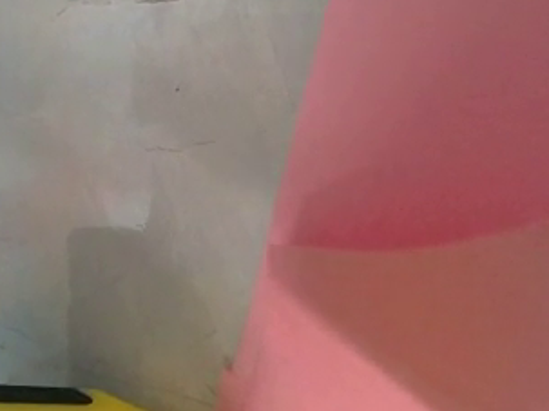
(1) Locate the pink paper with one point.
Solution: (504, 207)
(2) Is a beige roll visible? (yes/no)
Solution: no
